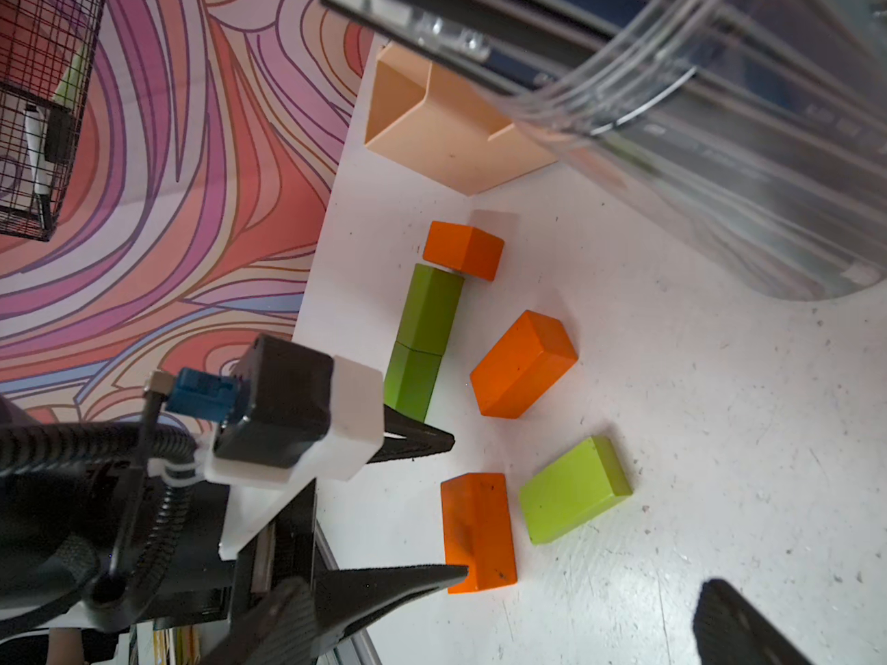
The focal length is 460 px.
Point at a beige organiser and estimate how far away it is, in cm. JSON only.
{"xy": [436, 128], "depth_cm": 27.9}
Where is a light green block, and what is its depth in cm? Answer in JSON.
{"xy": [578, 487], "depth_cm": 23.0}
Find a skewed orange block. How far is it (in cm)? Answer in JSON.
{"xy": [464, 248], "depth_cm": 31.9}
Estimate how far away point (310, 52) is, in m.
0.63
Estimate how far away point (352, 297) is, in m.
0.53
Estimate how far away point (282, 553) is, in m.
0.20
